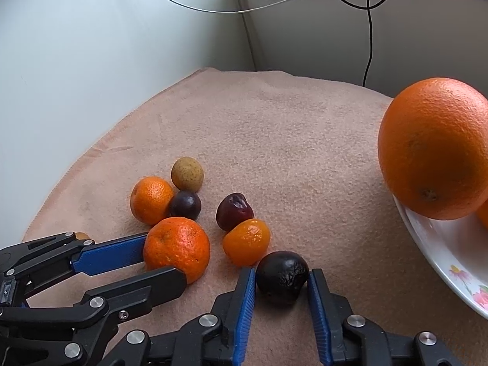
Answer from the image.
Q: After a horizontal flip of the image, would the large orange @ 439,150 sit on the right side of the dark wrinkled plum?
[A] no
[B] yes
A: A
Q: If the dark wrinkled plum were picked up and set down right beside the large orange @ 439,150, would it have moved mostly toward the camera or away from the camera?
[A] toward the camera
[B] away from the camera
A: A
Q: When painting this scene from back to front, would the large orange @ 439,150 be painted before the dark wrinkled plum?
[A] no
[B] yes
A: A
Q: Suppose the image is mirrored top-to-bottom; is the large orange @ 439,150 then positioned lower in it than the dark wrinkled plum?
[A] no
[B] yes
A: B
